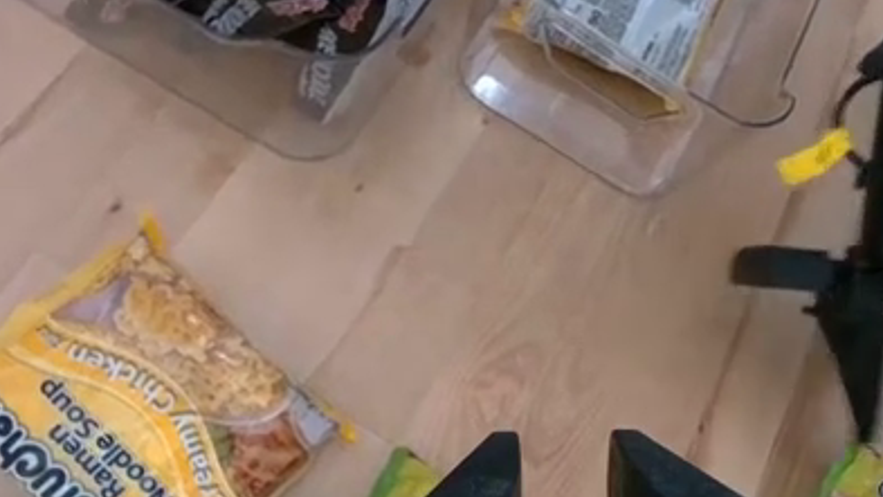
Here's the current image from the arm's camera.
- left or right from the gripper to the yellow packet near <122, 403>: left
- forward end effector travel left to the yellow packet near <122, 403>: 0.17 meters
